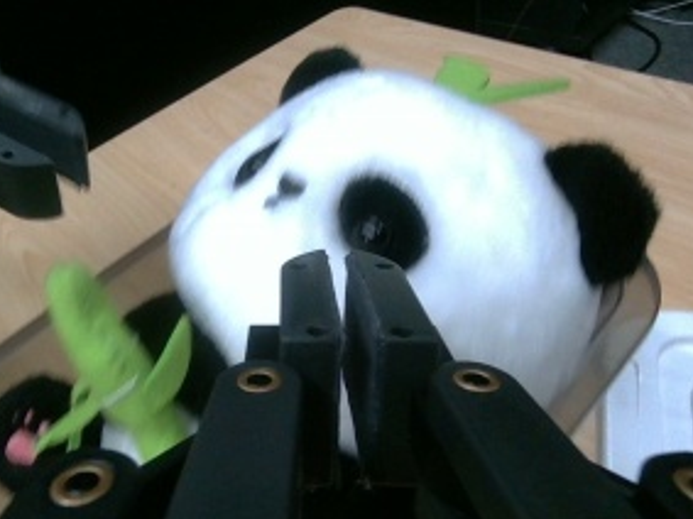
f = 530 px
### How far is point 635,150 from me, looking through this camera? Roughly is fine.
I'd estimate 0.41 metres.

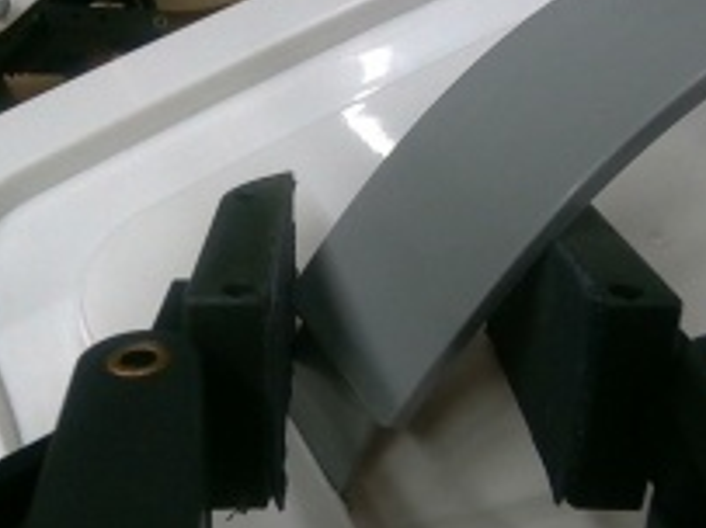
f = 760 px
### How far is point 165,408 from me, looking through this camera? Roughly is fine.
I'd estimate 0.06 metres.

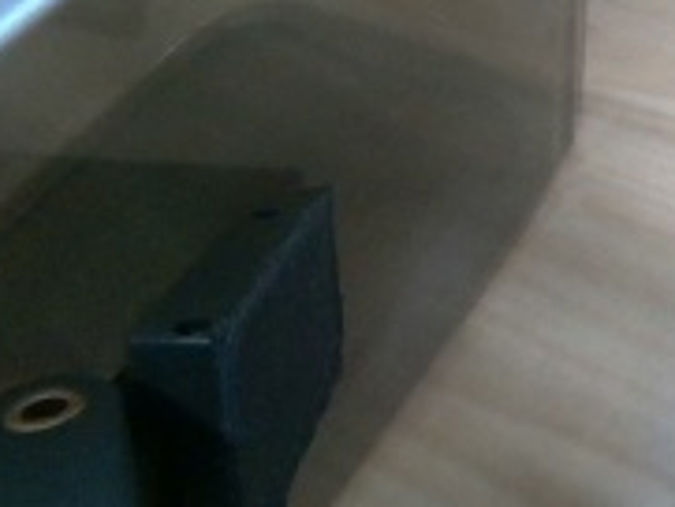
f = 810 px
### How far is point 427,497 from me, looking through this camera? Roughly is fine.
I'd estimate 0.15 metres.

